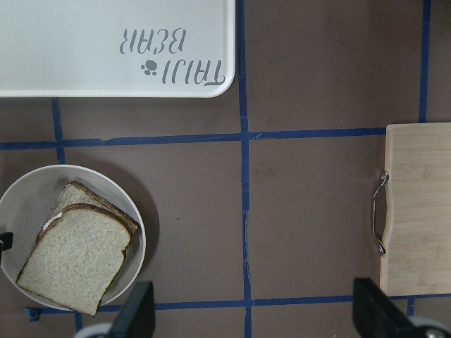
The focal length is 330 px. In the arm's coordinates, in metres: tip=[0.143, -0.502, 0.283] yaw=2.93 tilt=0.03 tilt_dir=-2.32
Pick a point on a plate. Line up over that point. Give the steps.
Plate: at (27, 202)
Going straight down, the gripper lands at: (233, 193)
Gap right in the image: about -0.276 m
Gap up in the image: about -0.005 m
Image right, in the arm's axes = (cos(yaw), sin(yaw)) = (cos(2.93), sin(2.93)) = (-0.978, 0.210)
Image up, in the arm's axes = (-sin(yaw), cos(yaw)) = (-0.210, -0.978)
Move = gap right * image right + gap up * image up = -0.276 * (-0.978, 0.210) + (-0.005) * (-0.210, -0.978) = (0.271, -0.053) m
Target = tip + move = (0.143, -0.502) + (0.271, -0.053) = (0.414, -0.555) m
Distance to move = sqrt(0.271^2 + (-0.053)^2) = 0.276 m
Lined up already (within 0.02 m)? 0.276 >= 0.02, so no
